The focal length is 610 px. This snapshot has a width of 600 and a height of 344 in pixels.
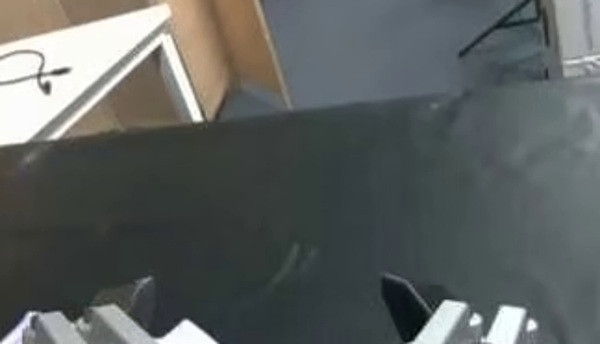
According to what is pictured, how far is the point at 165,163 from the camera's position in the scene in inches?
26.74

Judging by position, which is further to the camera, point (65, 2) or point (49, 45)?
point (65, 2)

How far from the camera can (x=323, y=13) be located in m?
3.479

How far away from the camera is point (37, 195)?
711 mm

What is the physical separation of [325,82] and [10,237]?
216.6cm

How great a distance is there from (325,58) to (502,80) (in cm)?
93.4

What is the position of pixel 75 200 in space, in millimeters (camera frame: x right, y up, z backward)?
(-257, -33, -674)

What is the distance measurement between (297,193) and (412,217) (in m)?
0.115

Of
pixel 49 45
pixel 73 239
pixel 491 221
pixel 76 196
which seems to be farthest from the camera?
pixel 49 45

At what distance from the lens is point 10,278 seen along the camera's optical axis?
0.578 metres

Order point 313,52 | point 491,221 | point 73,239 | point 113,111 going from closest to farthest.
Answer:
point 491,221 → point 73,239 → point 113,111 → point 313,52

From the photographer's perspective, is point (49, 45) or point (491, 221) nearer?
point (491, 221)

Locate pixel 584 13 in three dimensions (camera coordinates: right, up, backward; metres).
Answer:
(0.545, 0.307, -1.217)

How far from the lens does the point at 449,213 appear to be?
1.567 ft

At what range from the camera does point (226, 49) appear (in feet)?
8.789

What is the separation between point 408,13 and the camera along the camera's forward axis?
307.5cm

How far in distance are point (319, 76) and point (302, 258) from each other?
7.702 feet

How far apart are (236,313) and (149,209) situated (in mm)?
198

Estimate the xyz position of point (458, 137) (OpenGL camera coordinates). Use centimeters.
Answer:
(13.9, 3.1, -55.5)

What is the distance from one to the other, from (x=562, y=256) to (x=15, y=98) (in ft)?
3.249

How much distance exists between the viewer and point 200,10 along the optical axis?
246.8 cm

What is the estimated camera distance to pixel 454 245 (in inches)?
17.66

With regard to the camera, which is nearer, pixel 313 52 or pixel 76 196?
pixel 76 196
